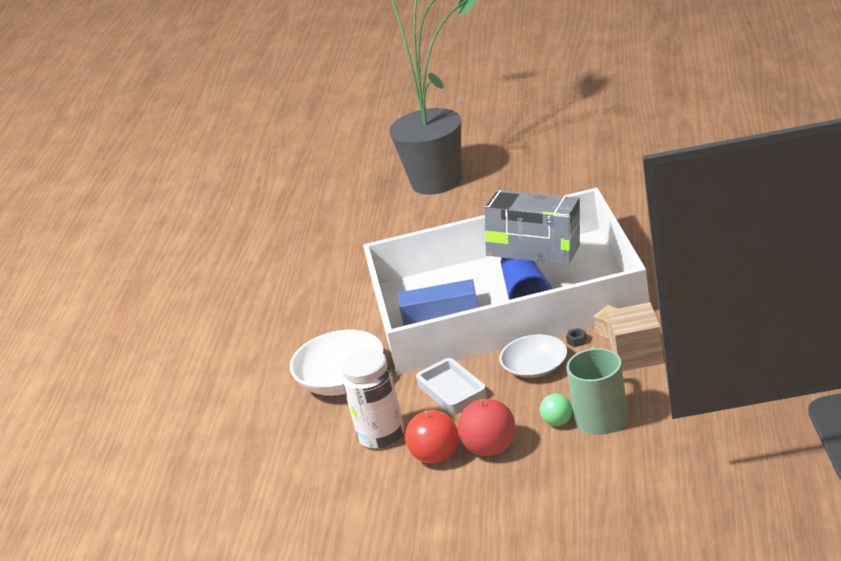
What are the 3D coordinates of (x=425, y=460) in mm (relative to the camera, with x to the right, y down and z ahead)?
(6, 234, 1887)

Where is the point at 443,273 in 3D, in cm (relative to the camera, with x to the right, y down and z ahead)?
(3.7, -1.2, 229.8)

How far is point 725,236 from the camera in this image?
162.8 cm

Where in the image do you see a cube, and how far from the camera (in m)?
(635, 336), 1.974 m

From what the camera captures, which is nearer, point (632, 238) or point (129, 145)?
point (632, 238)

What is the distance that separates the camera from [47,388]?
87.80 inches

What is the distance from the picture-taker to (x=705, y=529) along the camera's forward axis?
171.6 centimetres

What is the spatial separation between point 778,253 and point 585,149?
3.110 feet

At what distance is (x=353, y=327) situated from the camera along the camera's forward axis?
2.22m

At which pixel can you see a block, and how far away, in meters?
(437, 301), 2.172 meters

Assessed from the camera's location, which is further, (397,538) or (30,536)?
(30,536)

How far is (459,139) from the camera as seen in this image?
8.191 feet

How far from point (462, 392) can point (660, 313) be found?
1.403 ft

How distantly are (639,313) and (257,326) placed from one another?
0.62m

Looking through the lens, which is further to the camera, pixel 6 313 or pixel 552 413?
pixel 6 313

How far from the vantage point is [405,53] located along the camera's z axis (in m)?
3.06

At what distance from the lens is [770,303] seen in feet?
5.51

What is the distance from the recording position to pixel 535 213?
2.13m

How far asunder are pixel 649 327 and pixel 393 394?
36.0cm
